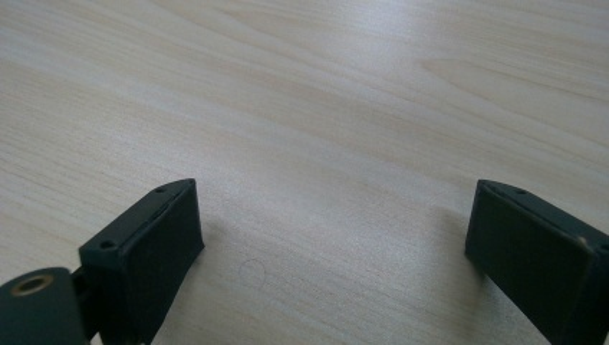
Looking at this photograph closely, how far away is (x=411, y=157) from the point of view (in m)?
0.115

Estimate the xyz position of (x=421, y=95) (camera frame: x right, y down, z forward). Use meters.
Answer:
(0.048, -0.031, 0.127)

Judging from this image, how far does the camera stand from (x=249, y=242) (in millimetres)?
102

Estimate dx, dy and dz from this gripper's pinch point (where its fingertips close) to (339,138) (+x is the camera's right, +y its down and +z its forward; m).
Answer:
(0.005, -0.019, 0.006)

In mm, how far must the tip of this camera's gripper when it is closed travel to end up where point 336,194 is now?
5

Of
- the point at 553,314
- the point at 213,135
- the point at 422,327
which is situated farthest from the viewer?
the point at 213,135

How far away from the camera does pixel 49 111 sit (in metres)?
0.125

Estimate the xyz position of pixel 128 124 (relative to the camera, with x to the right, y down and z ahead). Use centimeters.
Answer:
(-6.9, -1.9, 12.2)

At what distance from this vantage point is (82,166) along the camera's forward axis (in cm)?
11.4

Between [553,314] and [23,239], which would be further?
[23,239]

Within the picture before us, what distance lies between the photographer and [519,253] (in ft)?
0.225

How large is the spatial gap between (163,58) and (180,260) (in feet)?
0.327

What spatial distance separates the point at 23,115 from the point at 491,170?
0.596ft

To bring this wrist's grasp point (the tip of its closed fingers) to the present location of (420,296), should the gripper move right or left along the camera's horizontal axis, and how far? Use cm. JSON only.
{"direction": "right", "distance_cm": 2.6}

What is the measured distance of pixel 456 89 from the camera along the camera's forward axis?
0.422ft

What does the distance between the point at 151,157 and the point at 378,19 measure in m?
0.118

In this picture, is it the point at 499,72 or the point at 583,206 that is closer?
the point at 583,206

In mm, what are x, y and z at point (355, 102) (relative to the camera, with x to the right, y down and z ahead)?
(21, -28, 126)

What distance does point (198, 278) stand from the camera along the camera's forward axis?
9.7cm

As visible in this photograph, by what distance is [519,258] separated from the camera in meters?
0.069

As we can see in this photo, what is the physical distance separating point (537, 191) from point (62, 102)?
0.185m

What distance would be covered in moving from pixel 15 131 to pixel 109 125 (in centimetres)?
3.6

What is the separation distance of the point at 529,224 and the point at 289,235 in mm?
65

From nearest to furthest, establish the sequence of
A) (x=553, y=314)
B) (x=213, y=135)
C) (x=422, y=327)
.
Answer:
(x=553, y=314) < (x=422, y=327) < (x=213, y=135)

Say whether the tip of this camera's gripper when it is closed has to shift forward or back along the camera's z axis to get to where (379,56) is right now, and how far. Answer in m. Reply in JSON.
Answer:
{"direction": "forward", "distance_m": 0.025}

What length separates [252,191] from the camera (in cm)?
10.9

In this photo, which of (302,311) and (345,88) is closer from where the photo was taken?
(302,311)
